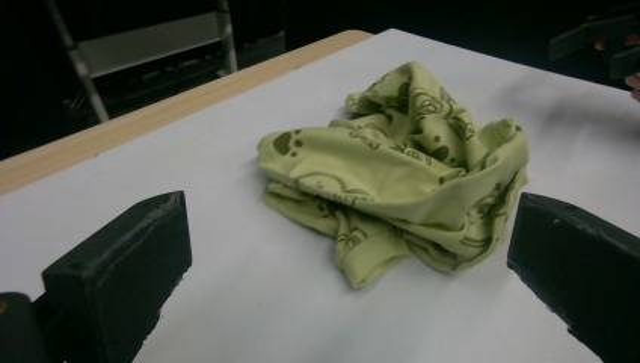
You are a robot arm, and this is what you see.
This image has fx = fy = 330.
Can you tell if point (536,111) is closer to the camera than point (373,50)? (Y/N)
Y
Where along the depth axis is point (21,99), counting from the camera? Round it.
I'd say 115 cm.
Compute the depth of point (464,198) in camera coordinates. Round it.
It's 21 cm away.
Depth to point (340,47), please. Round it.
The camera is 65 cm from point (340,47).
How much distance separates the camera from point (375,242)? Round it.
Point (375,242) sits about 24 cm away.
